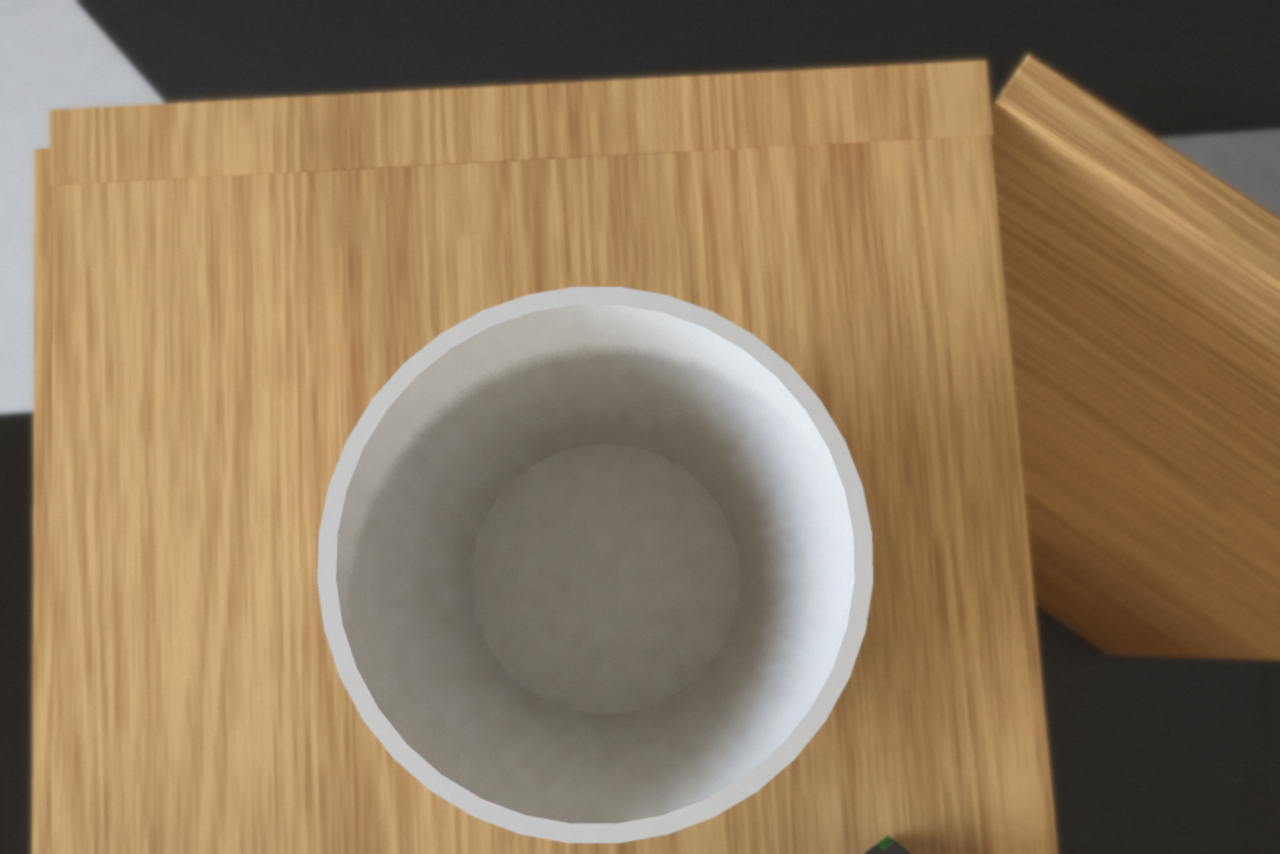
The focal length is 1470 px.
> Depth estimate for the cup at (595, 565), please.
31 cm
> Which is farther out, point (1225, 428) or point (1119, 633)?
point (1119, 633)
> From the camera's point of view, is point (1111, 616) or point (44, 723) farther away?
point (1111, 616)
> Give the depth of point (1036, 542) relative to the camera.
68 cm
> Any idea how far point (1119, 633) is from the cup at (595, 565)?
51 cm
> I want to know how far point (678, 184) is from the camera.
33 cm
